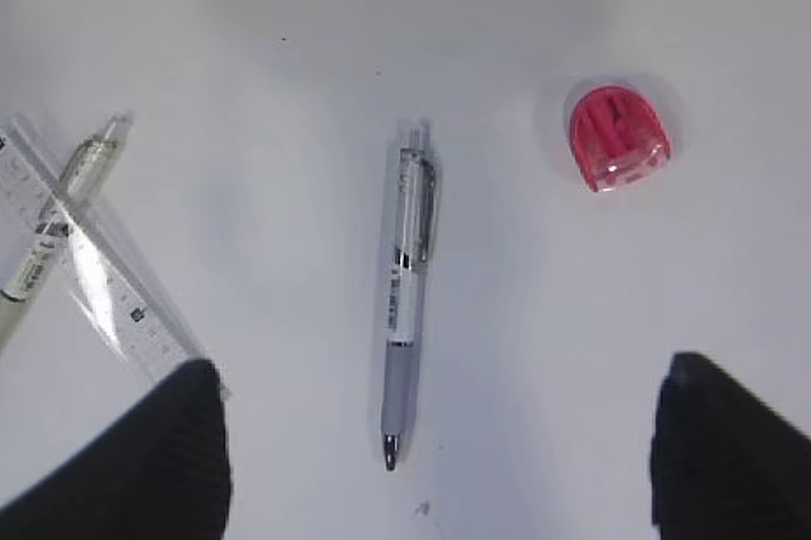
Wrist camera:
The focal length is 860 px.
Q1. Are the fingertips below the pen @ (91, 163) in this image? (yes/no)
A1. Yes.

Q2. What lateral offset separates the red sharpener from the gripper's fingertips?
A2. It's 8.0 cm right.

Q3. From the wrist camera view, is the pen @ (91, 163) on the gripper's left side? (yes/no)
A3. Yes

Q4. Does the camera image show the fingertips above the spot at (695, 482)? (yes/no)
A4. Yes.

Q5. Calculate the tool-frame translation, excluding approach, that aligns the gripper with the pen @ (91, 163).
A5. It's 15.2 cm left and 7.5 cm down in the gripper's frame.

